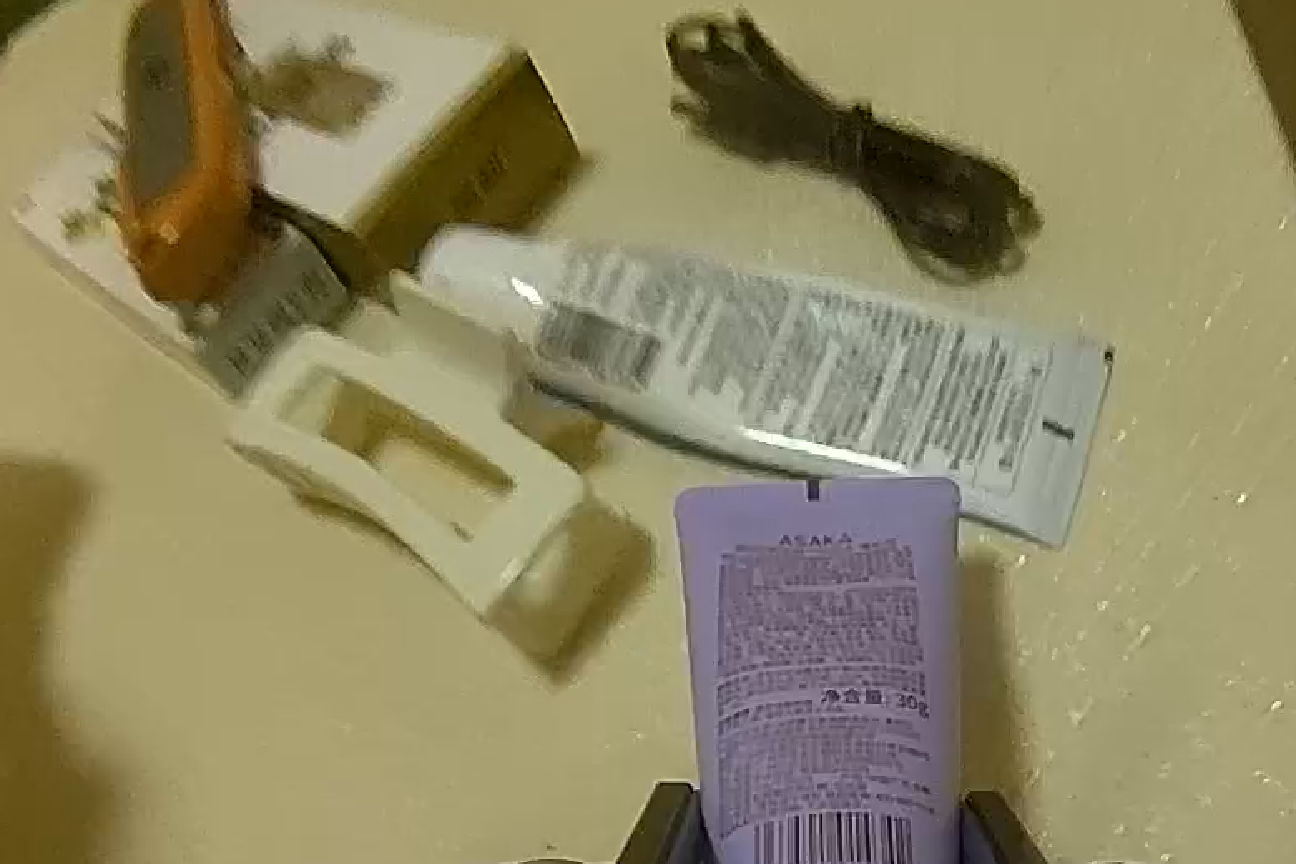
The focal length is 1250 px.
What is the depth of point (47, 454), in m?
0.289
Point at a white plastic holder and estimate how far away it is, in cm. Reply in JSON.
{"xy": [532, 567], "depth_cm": 21.3}
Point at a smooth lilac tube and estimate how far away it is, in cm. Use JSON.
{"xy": [818, 590], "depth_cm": 15.2}
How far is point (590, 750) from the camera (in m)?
0.222
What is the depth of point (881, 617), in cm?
14.9
